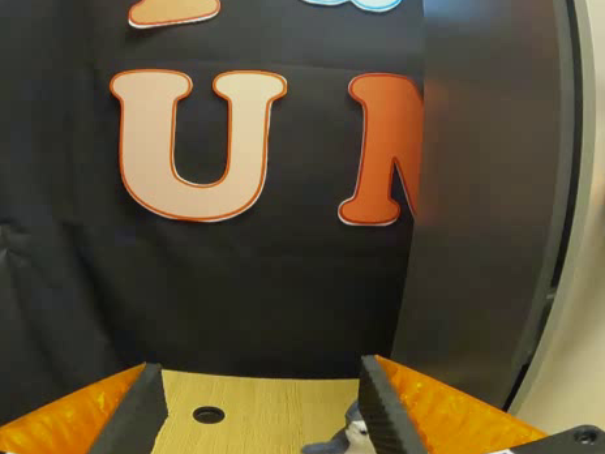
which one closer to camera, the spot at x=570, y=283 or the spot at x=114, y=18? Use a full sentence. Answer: In the depth comparison of the spot at x=570, y=283 and the spot at x=114, y=18, the closer one is the spot at x=570, y=283.
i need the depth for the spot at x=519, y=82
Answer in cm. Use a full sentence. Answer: The distance from the camera to the spot at x=519, y=82 comes out to 32.3 cm.
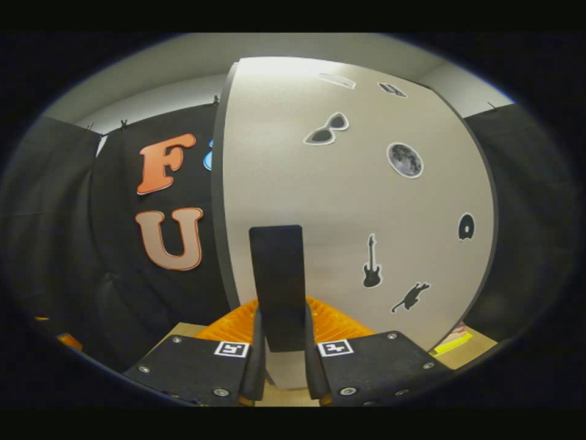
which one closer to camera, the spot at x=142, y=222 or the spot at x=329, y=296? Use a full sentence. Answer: In the depth comparison of the spot at x=142, y=222 and the spot at x=329, y=296, the closer one is the spot at x=329, y=296.
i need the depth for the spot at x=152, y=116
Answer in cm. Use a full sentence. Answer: The distance from the camera to the spot at x=152, y=116 comes out to 69.5 cm.
